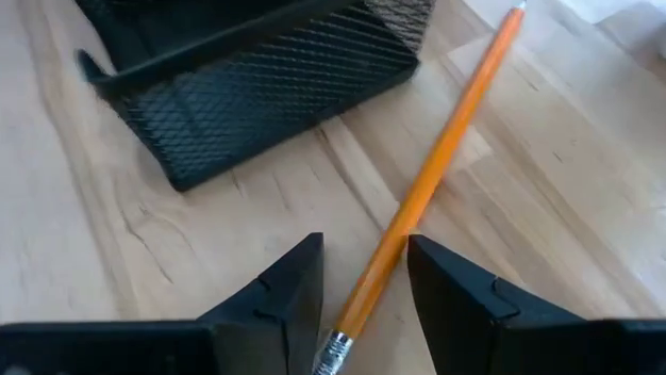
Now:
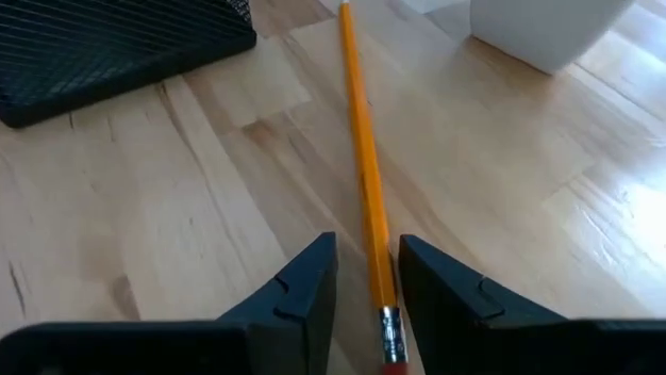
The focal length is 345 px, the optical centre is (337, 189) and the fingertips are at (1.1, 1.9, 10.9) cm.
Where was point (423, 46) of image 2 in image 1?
[598, 67]
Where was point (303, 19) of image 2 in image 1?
[460, 37]
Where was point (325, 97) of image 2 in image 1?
[506, 150]
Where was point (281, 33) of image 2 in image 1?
[439, 57]
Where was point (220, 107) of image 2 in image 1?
[389, 157]
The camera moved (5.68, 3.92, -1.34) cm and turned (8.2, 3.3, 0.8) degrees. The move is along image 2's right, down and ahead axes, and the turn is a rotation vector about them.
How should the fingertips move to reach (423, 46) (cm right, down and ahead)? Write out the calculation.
Match in image 1: (598, 67)
Lens distortion: small
Without the rotation = (598, 67) rotated by (-8.2, -3.3, -0.8) degrees = (558, 121)
Disparity in x = 558 - 423 = 135 px
Pixels from centre = 558 - 337 = 221 px
Depth = (focal length × move right - pixels from centre × move ahead) / disparity = (345 × 5.68 - 221 × (-1.34)) / 135 = (1959.6 - (-296.14)) / 135 = 2255.74 / 135 = 16.7 cm
Right of the camera = (x - centre x) × depth / focal length = (423 - 337) × 16.7 / 345 = 4.2 cm
Down from the camera = (y - centre y) × depth / focal length = (46 - 189) × 16.7 / 345 = -6.9 cm
From the fingertips = (right, down, depth) - fingertips = (4.2, -6.9, 16.7) - (1.1, 1.9, 10.9) = (3.1, -8.8, 5.8) cm
Between the fingers? no
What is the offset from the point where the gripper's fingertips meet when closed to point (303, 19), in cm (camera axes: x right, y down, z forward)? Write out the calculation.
Match in image 1: (460, 37)
Lens distortion: small
Without the rotation = (460, 37) rotated by (-8.2, -3.3, -0.8) degrees = (431, 94)
Disparity in x = 431 - 303 = 128 px
Pixels from centre = 431 - 337 = 94 px
Depth = (focal length × move right - pixels from centre × move ahead) / disparity = (345 × 5.68 - 94 × (-1.34)) / 128 = (1959.6 - (-125.96)) / 128 = 2085.56 / 128 = 16.3 cm
Right of the camera = (x - centre x) × depth / focal length = (303 - 337) × 16.3 / 345 = -1.6 cm
Down from the camera = (y - centre y) × depth / focal length = (19 - 189) × 16.3 / 345 = -8.0 cm
From the fingertips = (right, down, depth) - fingertips = (-1.6, -8.0, 16.3) - (1.1, 1.9, 10.9) = (-2.7, -9.9, 5.4) cm
Between the fingers? no
